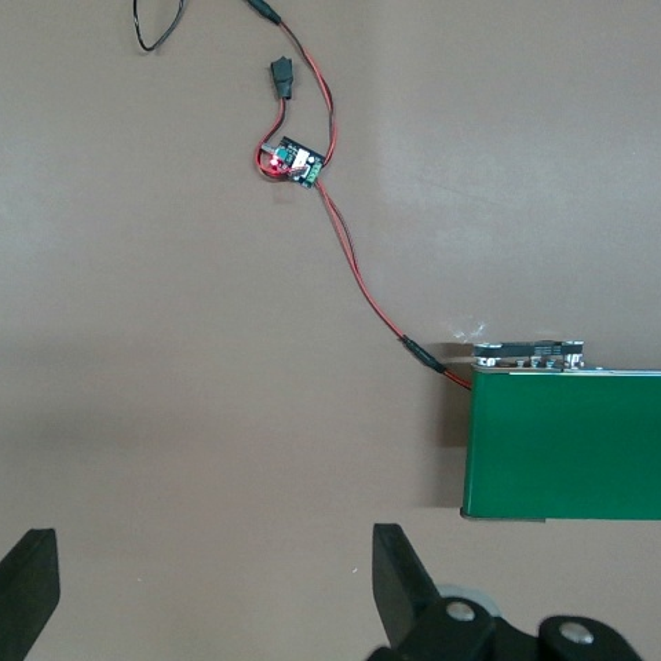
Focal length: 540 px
Q: Not the length, the width: how wide is the small circuit board at (292,157) (cm)?
A: 3.3
Q: Give the true size of the small circuit board at (292,157) along its longest axis. [cm]
A: 4.9
